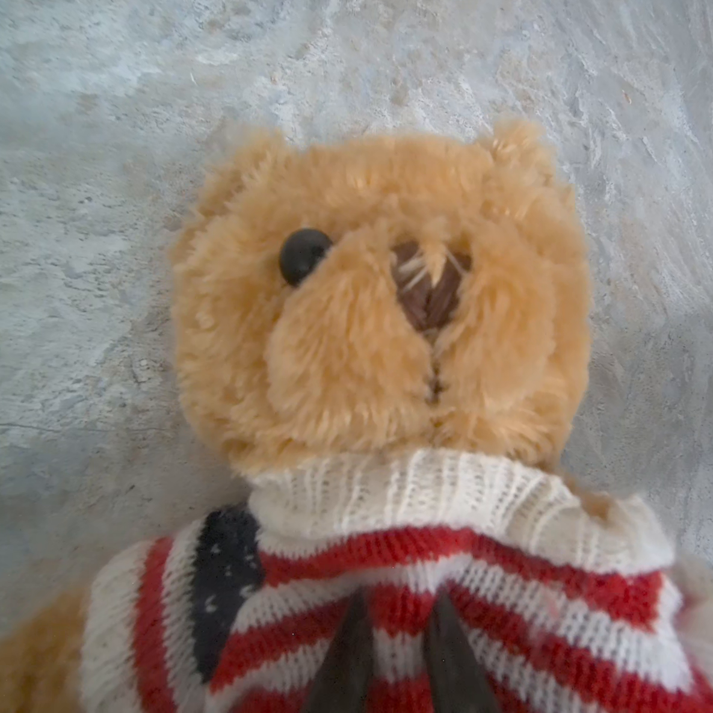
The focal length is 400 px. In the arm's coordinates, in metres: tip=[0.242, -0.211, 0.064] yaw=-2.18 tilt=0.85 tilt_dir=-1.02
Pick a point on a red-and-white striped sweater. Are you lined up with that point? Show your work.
Red-and-white striped sweater: pixel (464, 552)
Spot straight below the gripper: (323, 574)
Gap right in the picture ≈ 0.008 m
Gap up in the picture ≈ 0.012 m
Picture right, in the arm's axes = (cos(yaw), sin(yaw)) = (cos(-2.18), sin(-2.18)) = (-0.572, -0.820)
Picture up, in the arm's axes = (-sin(yaw), cos(yaw)) = (0.820, -0.572)
Move = gap right × picture right + gap up × picture up = 0.008 × (-0.572, -0.820) + 0.012 × (0.820, -0.572) = (0.005, -0.013) m
Target = tip + move = (0.242, -0.211) + (0.005, -0.013) = (0.247, -0.224) m
Distance to move = √(0.005² + (-0.013)²) = 0.014 m
Lined up (within 0.02 m)? 0.014 < 0.02, so yes
